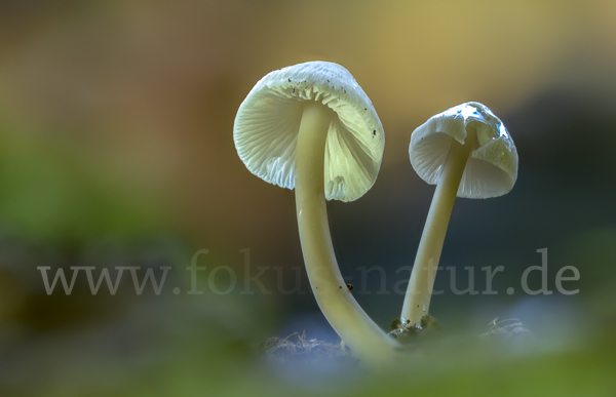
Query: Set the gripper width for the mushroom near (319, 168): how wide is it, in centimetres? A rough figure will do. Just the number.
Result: 2
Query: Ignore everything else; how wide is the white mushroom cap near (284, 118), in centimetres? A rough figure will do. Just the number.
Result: 2
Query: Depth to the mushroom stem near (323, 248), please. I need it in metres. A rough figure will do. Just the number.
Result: 0.06
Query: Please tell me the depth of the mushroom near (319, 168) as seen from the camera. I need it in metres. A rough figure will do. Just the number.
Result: 0.06
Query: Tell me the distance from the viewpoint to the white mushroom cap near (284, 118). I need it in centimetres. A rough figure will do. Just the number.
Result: 7
